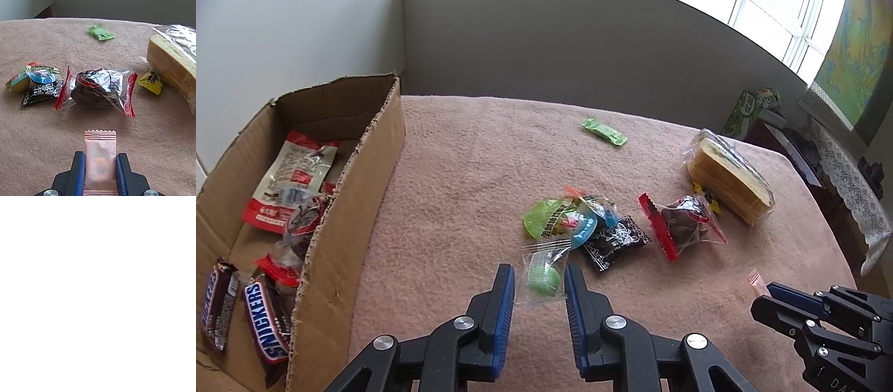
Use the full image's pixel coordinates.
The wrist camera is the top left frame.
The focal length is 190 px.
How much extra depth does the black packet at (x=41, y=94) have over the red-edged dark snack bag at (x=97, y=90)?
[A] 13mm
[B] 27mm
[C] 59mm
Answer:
B
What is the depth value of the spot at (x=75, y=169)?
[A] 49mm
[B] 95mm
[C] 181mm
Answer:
B
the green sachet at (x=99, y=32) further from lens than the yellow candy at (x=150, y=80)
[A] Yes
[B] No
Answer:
A
